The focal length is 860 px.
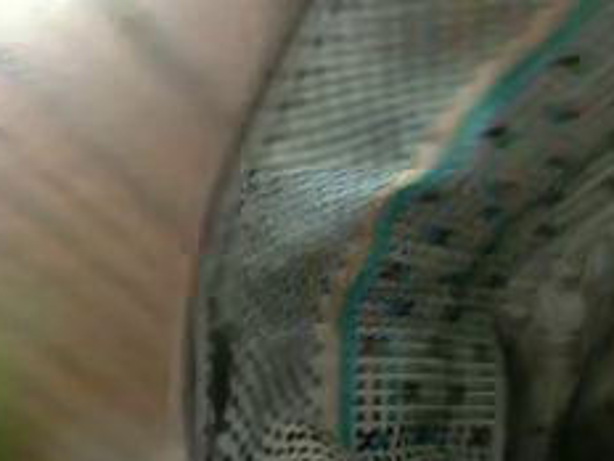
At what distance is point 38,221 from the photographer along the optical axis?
0.345ft

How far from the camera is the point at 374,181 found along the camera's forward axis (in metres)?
0.094

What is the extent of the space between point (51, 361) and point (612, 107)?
7.9 cm

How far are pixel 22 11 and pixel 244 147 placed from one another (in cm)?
2.5

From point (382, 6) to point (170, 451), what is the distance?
0.076 m

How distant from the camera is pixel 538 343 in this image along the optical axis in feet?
0.348

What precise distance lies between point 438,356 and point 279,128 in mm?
34

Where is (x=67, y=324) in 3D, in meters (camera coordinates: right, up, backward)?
(-0.030, -0.012, -0.115)

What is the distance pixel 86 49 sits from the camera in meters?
0.092

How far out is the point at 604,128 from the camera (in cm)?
9.1

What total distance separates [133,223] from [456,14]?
0.045m

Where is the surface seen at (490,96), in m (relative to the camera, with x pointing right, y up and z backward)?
(0.019, 0.014, -0.088)

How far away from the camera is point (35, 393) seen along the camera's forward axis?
0.403 feet

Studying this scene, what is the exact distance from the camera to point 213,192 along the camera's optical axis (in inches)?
3.91

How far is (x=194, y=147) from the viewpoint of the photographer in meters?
0.097

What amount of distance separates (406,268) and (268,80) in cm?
2.7

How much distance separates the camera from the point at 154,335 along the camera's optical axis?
0.377ft

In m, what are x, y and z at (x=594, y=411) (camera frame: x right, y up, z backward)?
(0.038, -0.024, -0.108)
